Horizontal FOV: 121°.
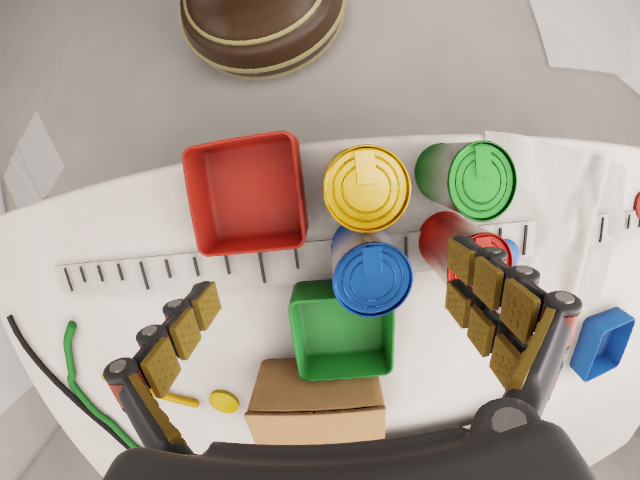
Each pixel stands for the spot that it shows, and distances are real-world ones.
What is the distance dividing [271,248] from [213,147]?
109 millimetres

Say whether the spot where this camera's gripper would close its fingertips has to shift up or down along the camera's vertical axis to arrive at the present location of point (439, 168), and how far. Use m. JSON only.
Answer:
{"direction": "up", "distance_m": 0.081}

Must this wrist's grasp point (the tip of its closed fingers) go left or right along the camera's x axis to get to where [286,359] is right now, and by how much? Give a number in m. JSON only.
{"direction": "left", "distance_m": 0.047}

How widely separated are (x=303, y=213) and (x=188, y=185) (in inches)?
4.11

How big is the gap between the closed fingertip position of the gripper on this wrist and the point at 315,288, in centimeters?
12.9

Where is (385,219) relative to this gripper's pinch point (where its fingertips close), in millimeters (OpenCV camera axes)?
(40, -40, 45)

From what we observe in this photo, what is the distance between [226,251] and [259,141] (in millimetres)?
108

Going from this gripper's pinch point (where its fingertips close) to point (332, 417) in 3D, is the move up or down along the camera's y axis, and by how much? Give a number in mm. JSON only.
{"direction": "down", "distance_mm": 142}

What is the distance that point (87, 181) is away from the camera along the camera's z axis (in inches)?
39.63

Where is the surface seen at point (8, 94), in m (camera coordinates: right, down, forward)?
(-1.680, -0.785, 0.867)

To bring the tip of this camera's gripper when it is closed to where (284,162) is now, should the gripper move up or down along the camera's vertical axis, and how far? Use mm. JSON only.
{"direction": "up", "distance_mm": 100}

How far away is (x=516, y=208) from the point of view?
290mm

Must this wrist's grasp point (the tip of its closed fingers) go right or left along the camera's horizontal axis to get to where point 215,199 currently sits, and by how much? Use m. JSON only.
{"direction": "left", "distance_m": 0.113}

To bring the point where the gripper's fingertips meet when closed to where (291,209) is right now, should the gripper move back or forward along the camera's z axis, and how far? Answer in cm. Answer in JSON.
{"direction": "forward", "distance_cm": 12.9}

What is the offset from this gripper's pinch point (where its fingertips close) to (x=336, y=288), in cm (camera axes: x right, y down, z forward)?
(0.6, 1.1, 6.1)

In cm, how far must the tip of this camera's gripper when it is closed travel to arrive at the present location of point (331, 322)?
17.6

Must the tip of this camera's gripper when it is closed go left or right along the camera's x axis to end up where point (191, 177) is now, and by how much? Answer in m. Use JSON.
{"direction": "left", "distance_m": 0.122}

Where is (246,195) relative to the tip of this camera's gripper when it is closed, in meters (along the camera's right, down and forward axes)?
(-0.080, -0.070, 0.126)

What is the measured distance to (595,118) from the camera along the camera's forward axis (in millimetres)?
874

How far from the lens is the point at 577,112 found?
87.7 centimetres
